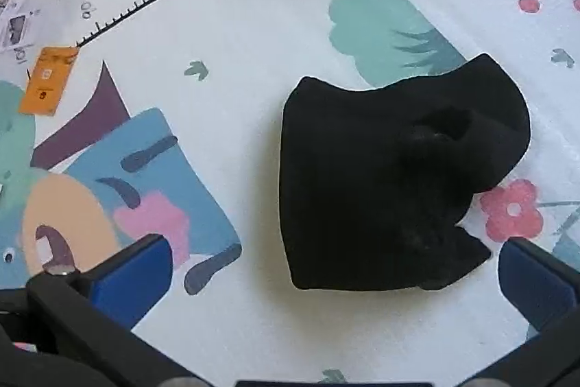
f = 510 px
true width of the garment seen at (380, 171):
18.1 cm
depth to the garment seen at (380, 171):
35.7 cm
